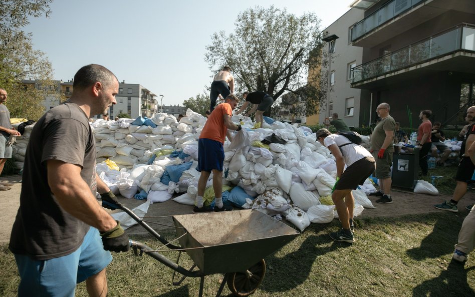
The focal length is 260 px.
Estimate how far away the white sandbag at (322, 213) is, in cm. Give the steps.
Edge pixels: (306, 212), (335, 212)
Actual size: about 38.8 cm
Size in the image = 335 - 306 = 29 px
Distance = focal length * actual size / size in the image = 260 * 38.8 / 29 = 347.9 cm
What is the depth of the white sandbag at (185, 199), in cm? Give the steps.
Edge pixels: (172, 199), (194, 202)
Actual size: about 35.4 cm
Size in the image = sqrt((194 - 172)^2 + (202 - 199)^2) = 22 px
Distance = focal length * actual size / size in the image = 260 * 35.4 / 22 = 418.4 cm
